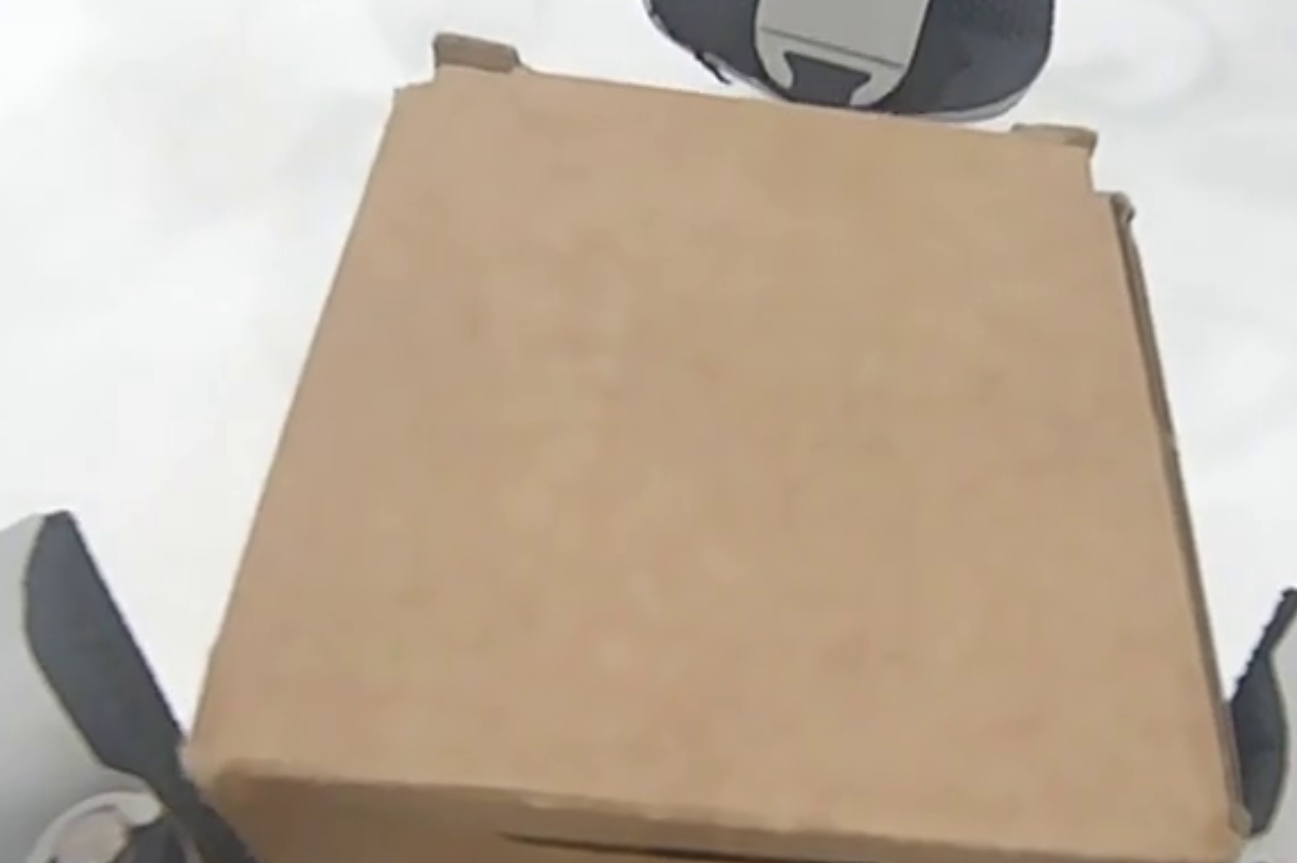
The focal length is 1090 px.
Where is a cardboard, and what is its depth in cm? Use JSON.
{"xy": [716, 600], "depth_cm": 8.7}
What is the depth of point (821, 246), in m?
0.112
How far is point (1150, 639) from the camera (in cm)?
9.0
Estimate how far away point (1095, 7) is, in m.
0.290
